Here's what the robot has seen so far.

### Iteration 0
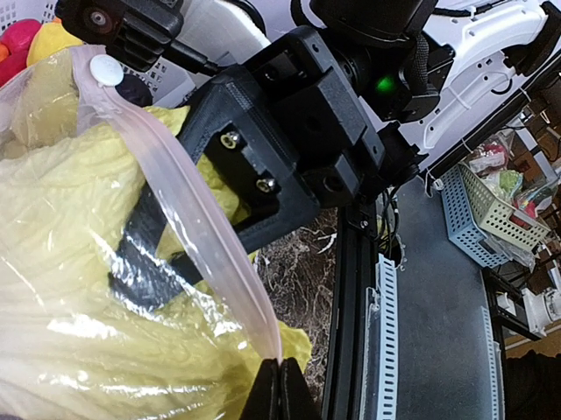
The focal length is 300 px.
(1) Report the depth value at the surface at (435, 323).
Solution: About 45.3 cm from the camera.
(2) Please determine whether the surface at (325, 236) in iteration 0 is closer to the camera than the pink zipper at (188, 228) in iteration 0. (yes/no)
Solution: No.

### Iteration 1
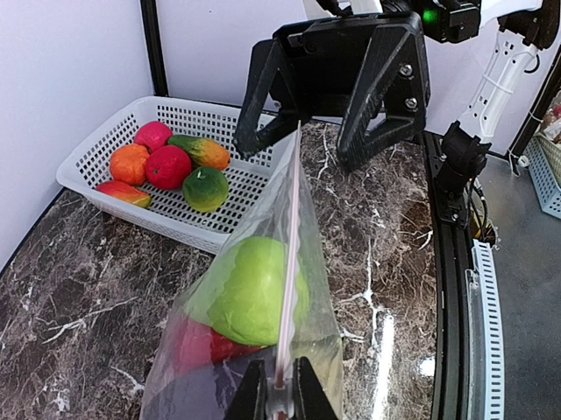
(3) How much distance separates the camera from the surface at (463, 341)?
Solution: About 34.6 cm.
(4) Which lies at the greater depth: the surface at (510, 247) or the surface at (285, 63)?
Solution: The surface at (510, 247) is the farther one.
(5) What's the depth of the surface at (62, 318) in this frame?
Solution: Depth: 34.5 cm.
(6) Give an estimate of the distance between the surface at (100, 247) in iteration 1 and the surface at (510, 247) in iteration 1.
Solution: Best guess: 74.3 cm.
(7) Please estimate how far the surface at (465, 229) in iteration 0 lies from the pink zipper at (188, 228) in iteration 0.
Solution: Around 68.5 cm, point to point.
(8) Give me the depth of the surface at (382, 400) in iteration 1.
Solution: Approximately 30.2 cm.
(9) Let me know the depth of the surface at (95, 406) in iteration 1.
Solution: 27.5 cm or so.
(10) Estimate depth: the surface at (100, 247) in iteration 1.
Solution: Roughly 43.0 cm from the viewpoint.
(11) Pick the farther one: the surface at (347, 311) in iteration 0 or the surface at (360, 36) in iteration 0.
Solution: It's the surface at (347, 311) in iteration 0.
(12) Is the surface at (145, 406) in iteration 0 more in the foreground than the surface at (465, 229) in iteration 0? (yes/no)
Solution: Yes.
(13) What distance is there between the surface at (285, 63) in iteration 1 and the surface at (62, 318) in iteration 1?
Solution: They're about 43.8 cm apart.
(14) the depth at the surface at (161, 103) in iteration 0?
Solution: Depth: 26.5 cm.
